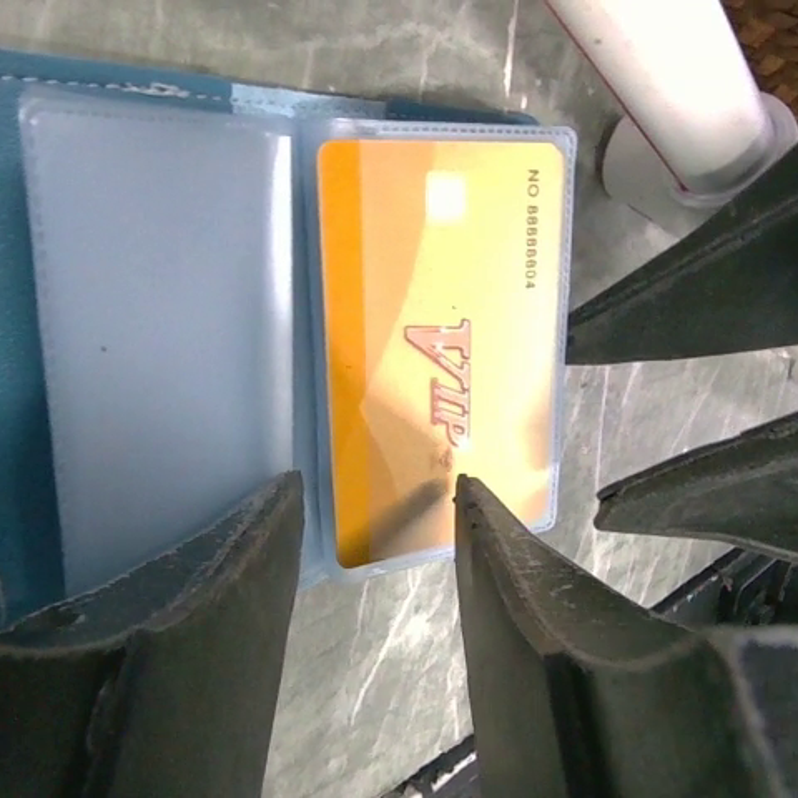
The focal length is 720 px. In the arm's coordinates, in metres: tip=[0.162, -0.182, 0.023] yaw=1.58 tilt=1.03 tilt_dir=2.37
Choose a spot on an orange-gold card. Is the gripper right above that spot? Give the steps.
Orange-gold card: pixel (443, 211)
Going straight down, the gripper lands at: (372, 486)
Offset right in the image ≈ 0.013 m
Offset up in the image ≈ 0.056 m
Image right, in the arm's axes = (cos(yaw), sin(yaw)) = (cos(1.58), sin(1.58)) = (-0.009, 1.000)
Image up, in the arm's axes = (-sin(yaw), cos(yaw)) = (-1.000, -0.009)
Move = offset right × image right + offset up × image up = 0.013 × (-0.009, 1.000) + 0.056 × (-1.000, -0.009) = (-0.056, 0.012) m
New position = tip + move = (0.162, -0.182) + (-0.056, 0.012) = (0.106, -0.170) m
Distance to move = √((-0.056)² + 0.012²) = 0.057 m
Lined up (within 0.02 m)? 0.057 ≥ 0.02, so no
